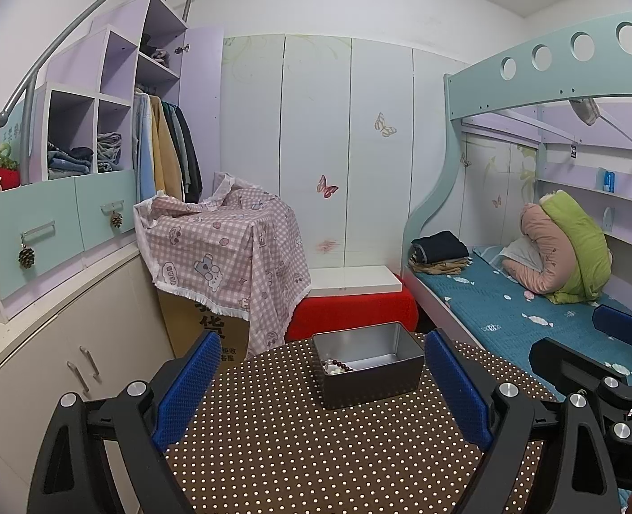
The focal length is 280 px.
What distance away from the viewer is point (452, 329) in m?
1.11

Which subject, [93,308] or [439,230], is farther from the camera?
[439,230]

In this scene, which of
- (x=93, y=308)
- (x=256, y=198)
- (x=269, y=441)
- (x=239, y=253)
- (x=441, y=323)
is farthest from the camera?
(x=256, y=198)

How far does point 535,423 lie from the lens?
0.05m

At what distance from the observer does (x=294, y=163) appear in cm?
155.1

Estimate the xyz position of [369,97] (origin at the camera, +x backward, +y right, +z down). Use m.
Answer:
(-1.448, 0.311, -0.954)

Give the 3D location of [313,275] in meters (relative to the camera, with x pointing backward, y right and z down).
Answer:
(-1.637, -0.015, 0.107)

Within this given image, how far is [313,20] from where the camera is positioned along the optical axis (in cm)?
125.6

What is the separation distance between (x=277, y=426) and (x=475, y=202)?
1877 mm

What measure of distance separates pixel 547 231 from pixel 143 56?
87.07 inches

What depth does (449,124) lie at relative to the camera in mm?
1476

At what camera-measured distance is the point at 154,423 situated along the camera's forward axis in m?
0.06

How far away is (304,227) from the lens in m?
1.68

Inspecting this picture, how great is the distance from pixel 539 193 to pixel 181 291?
2404 millimetres

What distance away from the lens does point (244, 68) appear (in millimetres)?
1339

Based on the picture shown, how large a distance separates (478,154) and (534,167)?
0.60m

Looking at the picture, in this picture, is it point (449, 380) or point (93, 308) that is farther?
point (93, 308)

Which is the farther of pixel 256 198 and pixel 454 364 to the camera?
pixel 256 198

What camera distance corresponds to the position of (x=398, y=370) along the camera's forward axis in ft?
1.10

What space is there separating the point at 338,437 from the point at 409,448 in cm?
9.0

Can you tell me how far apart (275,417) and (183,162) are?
4.252 feet

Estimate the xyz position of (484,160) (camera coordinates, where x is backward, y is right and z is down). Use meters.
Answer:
(-1.576, 1.155, -0.664)

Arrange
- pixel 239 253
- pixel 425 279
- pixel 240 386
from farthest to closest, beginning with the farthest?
pixel 425 279
pixel 239 253
pixel 240 386
